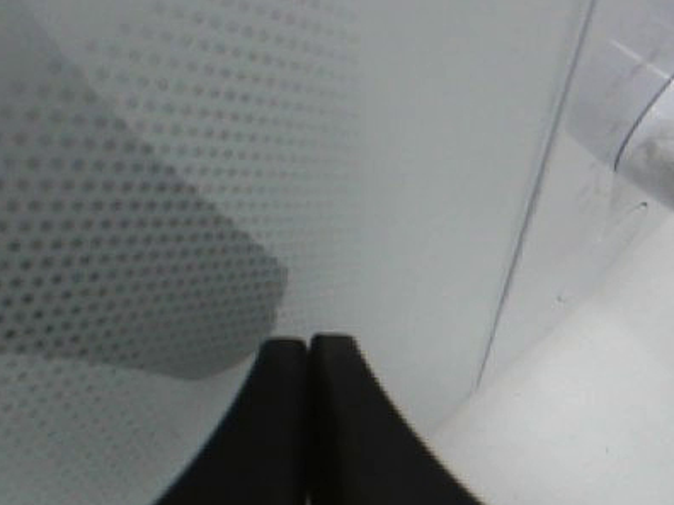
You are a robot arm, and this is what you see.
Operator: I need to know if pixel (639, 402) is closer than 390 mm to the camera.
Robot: Yes
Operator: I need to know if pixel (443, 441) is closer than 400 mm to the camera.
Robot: Yes
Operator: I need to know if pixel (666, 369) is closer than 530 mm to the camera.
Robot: Yes
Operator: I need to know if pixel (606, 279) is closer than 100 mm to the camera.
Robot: No
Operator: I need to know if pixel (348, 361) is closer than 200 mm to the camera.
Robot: Yes
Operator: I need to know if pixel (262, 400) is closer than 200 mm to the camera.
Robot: Yes
